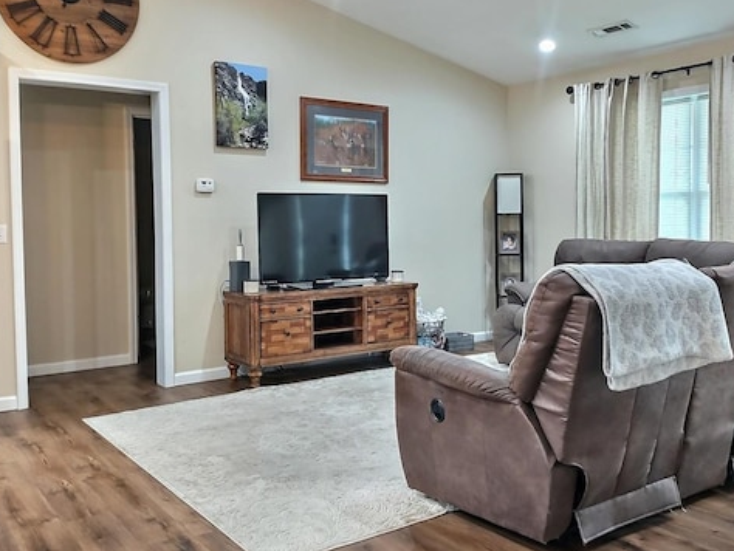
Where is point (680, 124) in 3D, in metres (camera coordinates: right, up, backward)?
(2.46, 1.19, -5.39)

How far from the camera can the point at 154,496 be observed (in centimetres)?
301

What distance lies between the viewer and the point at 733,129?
495cm

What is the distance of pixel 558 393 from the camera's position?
2236 mm

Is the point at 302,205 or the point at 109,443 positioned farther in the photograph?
the point at 302,205

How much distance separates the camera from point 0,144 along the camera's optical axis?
435 cm

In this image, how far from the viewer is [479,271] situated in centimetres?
675

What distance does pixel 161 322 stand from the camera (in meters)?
5.05

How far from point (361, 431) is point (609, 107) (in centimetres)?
360

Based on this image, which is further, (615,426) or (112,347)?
(112,347)

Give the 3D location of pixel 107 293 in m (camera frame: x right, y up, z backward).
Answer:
(-2.16, -0.15, -5.80)

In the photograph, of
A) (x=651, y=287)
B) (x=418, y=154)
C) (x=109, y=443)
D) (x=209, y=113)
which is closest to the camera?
(x=651, y=287)

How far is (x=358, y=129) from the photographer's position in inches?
231

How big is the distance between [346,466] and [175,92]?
10.0 feet

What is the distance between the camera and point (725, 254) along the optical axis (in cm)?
452

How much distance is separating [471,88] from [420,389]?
447cm

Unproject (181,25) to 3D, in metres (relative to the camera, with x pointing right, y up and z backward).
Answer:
(-1.33, 1.80, -4.96)

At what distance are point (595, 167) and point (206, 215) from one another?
3255 millimetres

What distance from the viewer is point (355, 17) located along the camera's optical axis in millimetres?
5752

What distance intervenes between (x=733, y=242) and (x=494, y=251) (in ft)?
7.61

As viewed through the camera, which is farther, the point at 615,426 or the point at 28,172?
the point at 28,172

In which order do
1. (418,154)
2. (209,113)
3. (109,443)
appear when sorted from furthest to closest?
(418,154)
(209,113)
(109,443)

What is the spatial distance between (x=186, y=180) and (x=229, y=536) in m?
3.07
